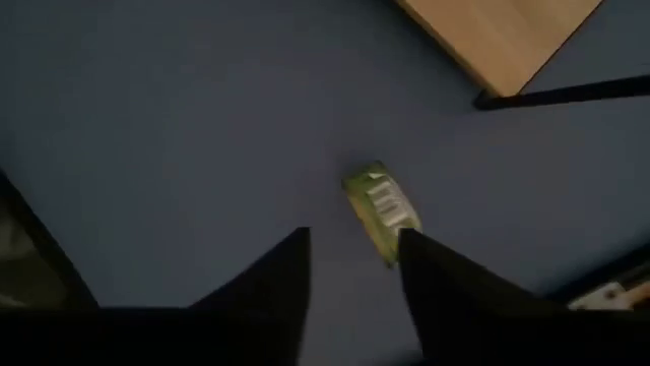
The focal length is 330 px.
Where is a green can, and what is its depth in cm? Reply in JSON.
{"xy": [379, 211], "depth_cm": 22.2}
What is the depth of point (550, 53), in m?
0.24
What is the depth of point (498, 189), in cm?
30.2
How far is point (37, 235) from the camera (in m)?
0.29
